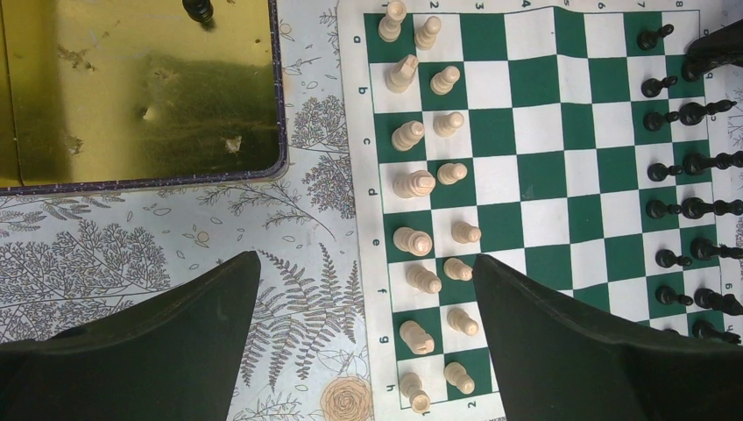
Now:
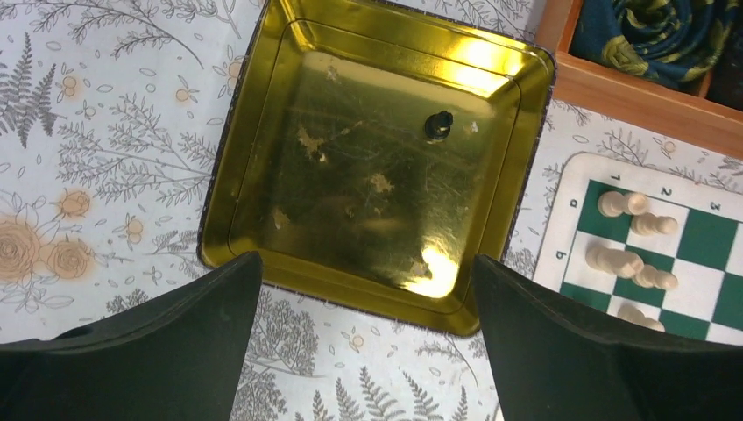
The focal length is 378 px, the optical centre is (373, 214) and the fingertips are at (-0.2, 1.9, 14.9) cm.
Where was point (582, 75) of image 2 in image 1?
out of view
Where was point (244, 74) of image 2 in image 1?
out of view
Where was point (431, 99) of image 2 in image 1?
out of view
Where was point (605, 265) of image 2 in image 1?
[406, 86]
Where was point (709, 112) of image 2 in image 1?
out of view
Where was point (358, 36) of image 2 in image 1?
out of view
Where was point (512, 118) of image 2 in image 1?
out of view
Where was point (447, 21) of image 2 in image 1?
out of view
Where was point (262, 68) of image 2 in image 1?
out of view
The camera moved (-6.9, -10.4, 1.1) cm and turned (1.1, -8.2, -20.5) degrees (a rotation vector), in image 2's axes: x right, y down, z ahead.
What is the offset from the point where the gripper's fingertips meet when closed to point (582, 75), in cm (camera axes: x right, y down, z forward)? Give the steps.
In image 1: out of view, so can't triangulate
Estimated depth: about 21.9 cm
Right of the camera = (x - centre x) * depth / focal length = (582 - 373) * 21.9 / 378 = 12.1 cm
Down from the camera = (y - centre y) * depth / focal length = (75 - 214) * 21.9 / 378 = -8.1 cm
From the fingertips = (right, down, depth) - fingertips = (12.1, -8.1, 21.9) - (-0.2, 1.9, 14.9) = (12.3, -10.0, 7.0) cm
Would closing now pinch that exact spot? no
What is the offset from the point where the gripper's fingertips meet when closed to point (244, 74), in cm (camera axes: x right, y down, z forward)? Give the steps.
In image 1: out of view, so can't triangulate
Estimated depth: about 20.7 cm
Right of the camera = (x - centre x) * depth / focal length = (244 - 373) * 20.7 / 378 = -7.1 cm
Down from the camera = (y - centre y) * depth / focal length = (74 - 214) * 20.7 / 378 = -7.7 cm
From the fingertips = (right, down, depth) - fingertips = (-7.1, -7.7, 20.7) - (-0.2, 1.9, 14.9) = (-6.9, -9.6, 5.8) cm
Would closing now pinch that exact spot? no
